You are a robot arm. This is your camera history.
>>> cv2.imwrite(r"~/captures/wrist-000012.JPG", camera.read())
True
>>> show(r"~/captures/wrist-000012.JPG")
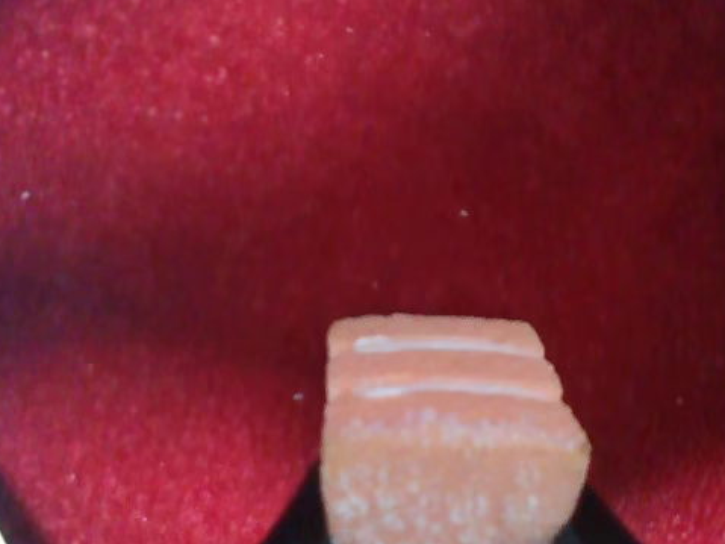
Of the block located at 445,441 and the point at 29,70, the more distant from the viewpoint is the point at 29,70.
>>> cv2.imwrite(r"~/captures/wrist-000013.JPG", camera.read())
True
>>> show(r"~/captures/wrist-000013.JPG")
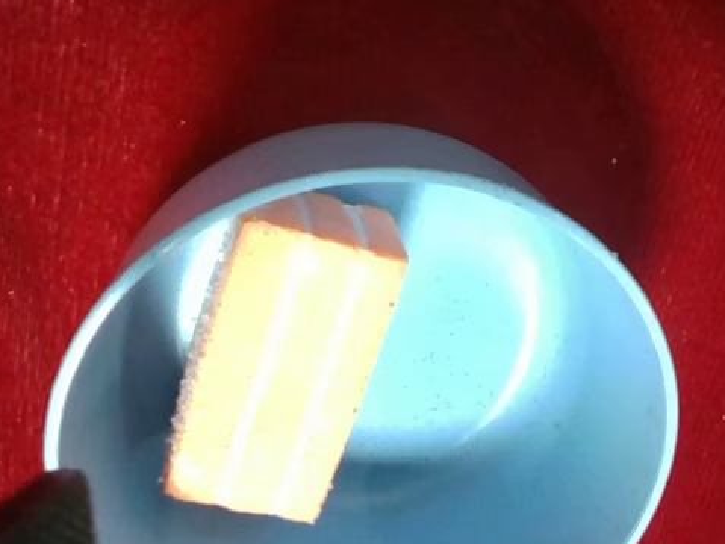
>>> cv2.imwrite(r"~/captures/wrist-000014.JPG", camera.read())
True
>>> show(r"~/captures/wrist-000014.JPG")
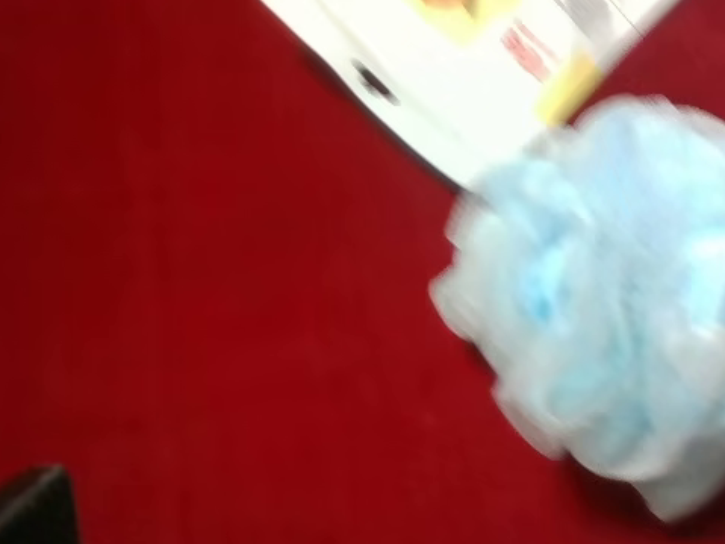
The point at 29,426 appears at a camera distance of 369 mm.
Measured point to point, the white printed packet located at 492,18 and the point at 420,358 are 166 mm apart.
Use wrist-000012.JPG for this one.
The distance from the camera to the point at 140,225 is 118 mm.
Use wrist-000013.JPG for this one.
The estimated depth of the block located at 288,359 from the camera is 183 mm.
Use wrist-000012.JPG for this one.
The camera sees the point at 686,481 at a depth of 131 mm.
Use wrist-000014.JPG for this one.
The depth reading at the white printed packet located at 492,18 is 428 mm.
